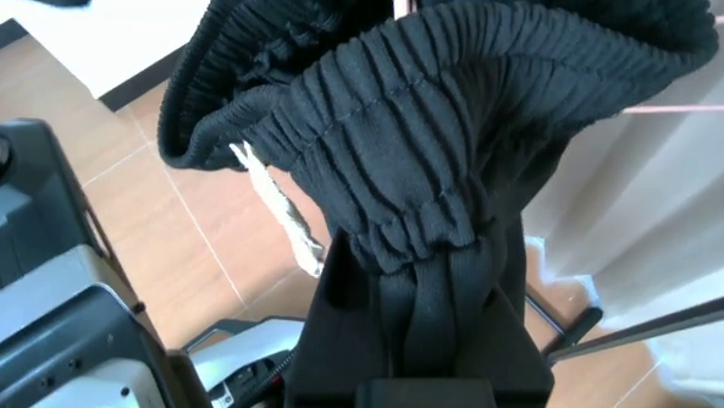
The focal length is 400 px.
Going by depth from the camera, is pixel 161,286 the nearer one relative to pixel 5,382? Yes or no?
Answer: no
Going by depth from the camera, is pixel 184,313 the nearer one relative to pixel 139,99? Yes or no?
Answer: yes
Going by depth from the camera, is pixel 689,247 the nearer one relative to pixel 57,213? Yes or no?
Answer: no
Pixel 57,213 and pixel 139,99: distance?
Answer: 150.1cm
